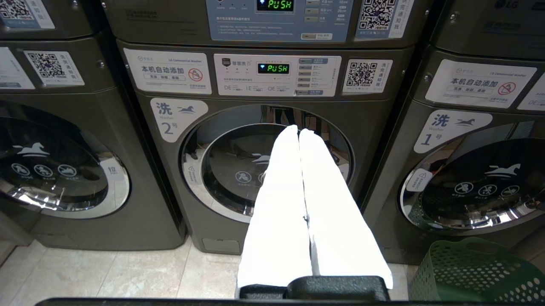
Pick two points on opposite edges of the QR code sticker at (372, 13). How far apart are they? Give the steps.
Real size ~ 6.3 cm
Opposite edges: (361, 13), (392, 15)
Apparent size = sqrt((392 - 361)**2 + (15 - 13)**2) = 31 px
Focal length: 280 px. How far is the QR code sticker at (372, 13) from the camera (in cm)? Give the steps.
Distance from the camera = focal length * real size / apparent size = 280 * 6.3 / 31 = 56.9 cm
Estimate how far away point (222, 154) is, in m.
0.86
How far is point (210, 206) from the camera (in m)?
1.00
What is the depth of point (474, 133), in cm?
72.3
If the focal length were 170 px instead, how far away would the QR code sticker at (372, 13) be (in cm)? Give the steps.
Distance from the camera = focal length * real size / apparent size = 170 * 6.3 / 31 = 34.5 cm
